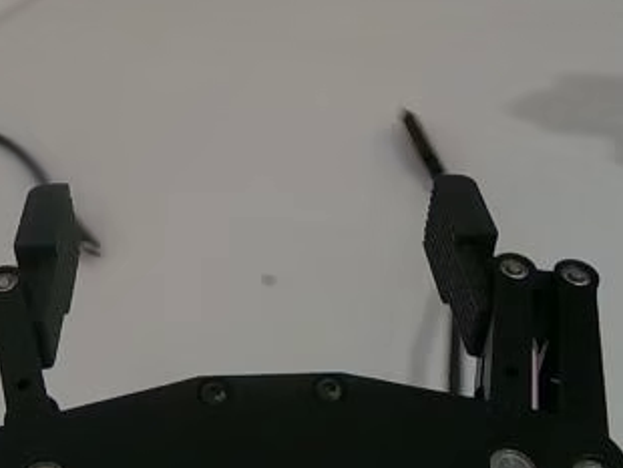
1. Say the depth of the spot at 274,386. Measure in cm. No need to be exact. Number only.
12
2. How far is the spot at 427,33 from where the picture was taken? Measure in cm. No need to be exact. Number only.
41
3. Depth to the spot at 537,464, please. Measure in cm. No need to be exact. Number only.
11
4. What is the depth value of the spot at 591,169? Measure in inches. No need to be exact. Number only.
13
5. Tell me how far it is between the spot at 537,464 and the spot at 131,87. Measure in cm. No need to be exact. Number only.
37
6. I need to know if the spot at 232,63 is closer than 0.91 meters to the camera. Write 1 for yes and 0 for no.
1
